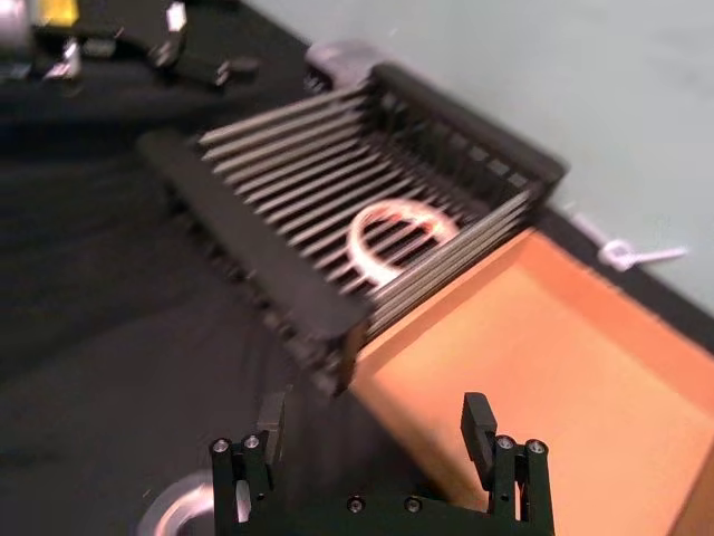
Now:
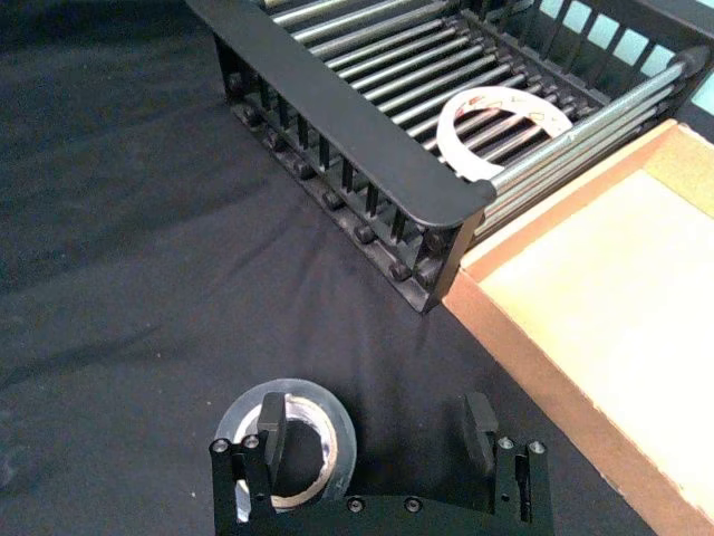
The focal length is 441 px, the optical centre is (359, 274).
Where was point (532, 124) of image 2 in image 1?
[428, 229]
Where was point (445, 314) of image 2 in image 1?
[351, 398]
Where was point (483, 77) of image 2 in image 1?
[389, 190]
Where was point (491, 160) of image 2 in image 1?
[392, 262]
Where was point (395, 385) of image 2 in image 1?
[309, 460]
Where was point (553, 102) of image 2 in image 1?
[445, 210]
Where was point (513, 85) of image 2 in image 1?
[413, 196]
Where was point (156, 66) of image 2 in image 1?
[109, 180]
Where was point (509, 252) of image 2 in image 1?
[404, 342]
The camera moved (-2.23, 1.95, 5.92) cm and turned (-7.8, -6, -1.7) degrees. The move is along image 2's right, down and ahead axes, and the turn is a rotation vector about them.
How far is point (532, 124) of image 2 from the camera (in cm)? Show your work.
Match in image 1: (428, 229)
Lens distortion: small
Without the rotation = (428, 229) rotated by (7.8, 6, 1.7) degrees = (481, 168)
Shift in x = 481 − 532 = -51 px
Pixels from centre = 481 − 359 = 122 px
Depth = (focal length × move right − pixels from centre × move ahead) / shift = (441 × (-2.23) − 122 × 5.92) / (-51) = (-983.43 − 722.24) / (-51) = -1705.67 / (-51) = 33.4 cm
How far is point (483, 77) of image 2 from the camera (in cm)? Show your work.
Match in image 1: (389, 190)
Lens distortion: small
Without the rotation = (389, 190) rotated by (7.8, 6, 1.7) degrees = (441, 126)
Shift in y = 126 − 77 = 49 px
Pixels from centre = 126 − 274 = -148 px
Depth = (focal length × move down − pixels from centre × move ahead) / shift = (441 × 1.95 − (-148) × 5.92) / 49 = (859.95 − (-876.16)) / 49 = 1736.11 / 49 = 35.4 cm
